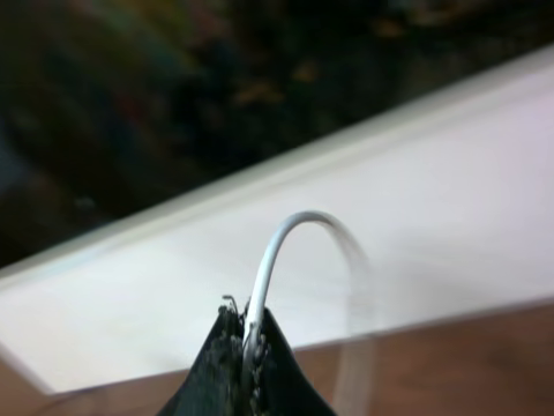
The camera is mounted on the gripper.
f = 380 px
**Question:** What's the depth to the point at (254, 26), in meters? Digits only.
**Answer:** 0.622

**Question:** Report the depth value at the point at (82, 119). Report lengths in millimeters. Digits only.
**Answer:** 693

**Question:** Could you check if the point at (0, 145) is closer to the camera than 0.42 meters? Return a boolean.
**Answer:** false

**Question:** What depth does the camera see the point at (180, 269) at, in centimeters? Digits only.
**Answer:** 68.3

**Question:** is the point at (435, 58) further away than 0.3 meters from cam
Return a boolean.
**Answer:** true

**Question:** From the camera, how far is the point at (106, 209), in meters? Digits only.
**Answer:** 0.726

